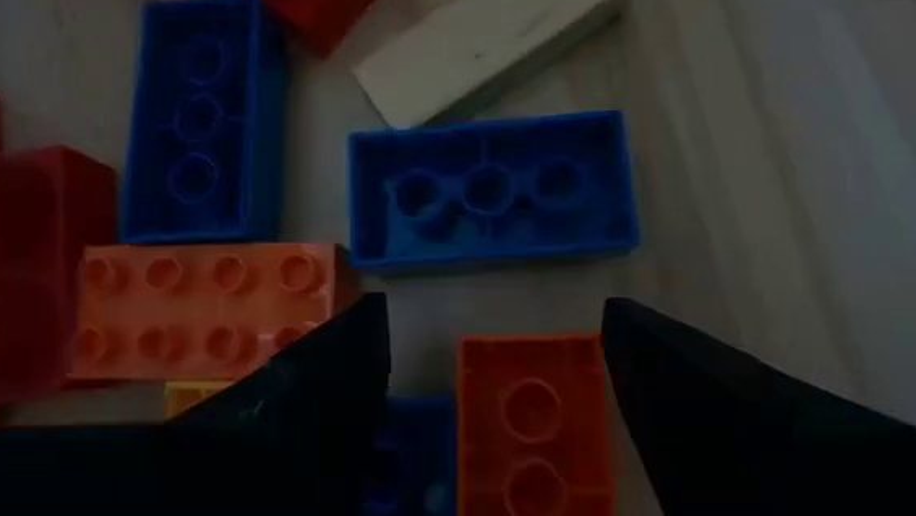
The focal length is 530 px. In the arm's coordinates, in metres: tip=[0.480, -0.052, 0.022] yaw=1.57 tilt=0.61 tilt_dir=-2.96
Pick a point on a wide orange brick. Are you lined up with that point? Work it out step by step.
Wide orange brick: at (203, 310)
Where the gripper would land if lowered straight down: (508, 321)
Error right in the image ~ -0.068 m
Error up in the image ~ 0.002 m
Image right, in the arm's axes = (cos(yaw), sin(yaw)) = (cos(1.57), sin(1.57)) = (0.001, 1.000)
Image up, in the arm's axes = (-sin(yaw), cos(yaw)) = (-1.000, 0.001)
Move = error right * image right + error up * image up = -0.068 * (0.001, 1.000) + 0.002 * (-1.000, 0.001) = (-0.002, -0.068) m
New position = tip + move = (0.480, -0.052) + (-0.002, -0.068) = (0.478, -0.120) m
Distance to move = sqrt((-0.002)**2 + (-0.068)**2) = 0.068 m
Lined up (within 0.02 m)? 0.068 >= 0.02, so no
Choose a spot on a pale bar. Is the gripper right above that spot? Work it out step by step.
Pale bar: at (488, 30)
Where the gripper would land if lowered straight down: (508, 321)
Error right in the image ~ -0.002 m
Error up in the image ~ 0.073 m
Image right, in the arm's axes = (cos(yaw), sin(yaw)) = (cos(1.57), sin(1.57)) = (0.001, 1.000)
Image up, in the arm's axes = (-sin(yaw), cos(yaw)) = (-1.000, 0.001)
Move = error right * image right + error up * image up = -0.002 * (0.001, 1.000) + 0.073 * (-1.000, 0.001) = (-0.073, -0.002) m
New position = tip + move = (0.480, -0.052) + (-0.073, -0.002) = (0.407, -0.054) m
Distance to move = sqrt((-0.073)**2 + (-0.002)**2) = 0.073 m
Lined up (within 0.02 m)? 0.073 >= 0.02, so no
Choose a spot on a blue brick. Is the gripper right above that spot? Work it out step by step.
Blue brick: at (488, 189)
Where the gripper would land if lowered straight down: (508, 321)
Error right in the image ~ -0.003 m
Error up in the image ~ 0.030 m
Image right, in the arm's axes = (cos(yaw), sin(yaw)) = (cos(1.57), sin(1.57)) = (0.001, 1.000)
Image up, in the arm's axes = (-sin(yaw), cos(yaw)) = (-1.000, 0.001)
Move = error right * image right + error up * image up = -0.003 * (0.001, 1.000) + 0.030 * (-1.000, 0.001) = (-0.030, -0.003) m
New position = tip + move = (0.480, -0.052) + (-0.030, -0.003) = (0.450, -0.055) m
Distance to move = sqrt((-0.030)**2 + (-0.003)**2) = 0.030 m
Lined up (within 0.02 m)? 0.030 >= 0.02, so no
